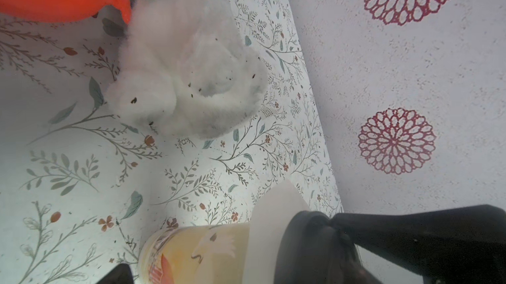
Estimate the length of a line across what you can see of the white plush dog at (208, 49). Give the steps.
True span ≈ 13.1 cm
Endpoints: (129, 25), (266, 68)
Apparent span = √((266 - 129)² + (68 - 25)²) = 144 px
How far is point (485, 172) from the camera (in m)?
0.507
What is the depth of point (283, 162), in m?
0.436
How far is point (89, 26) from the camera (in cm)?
21.9
